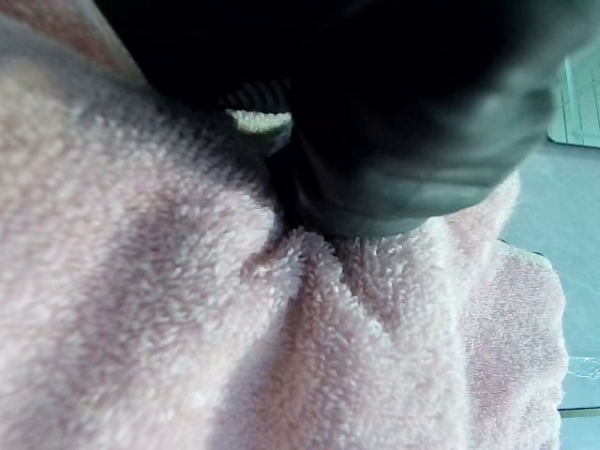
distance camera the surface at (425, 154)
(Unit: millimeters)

62

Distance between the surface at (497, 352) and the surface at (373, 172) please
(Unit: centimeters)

9.7

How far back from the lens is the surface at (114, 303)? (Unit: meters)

0.073

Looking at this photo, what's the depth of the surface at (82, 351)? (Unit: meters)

0.068

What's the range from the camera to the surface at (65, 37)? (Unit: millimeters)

74

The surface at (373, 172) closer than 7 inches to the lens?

yep

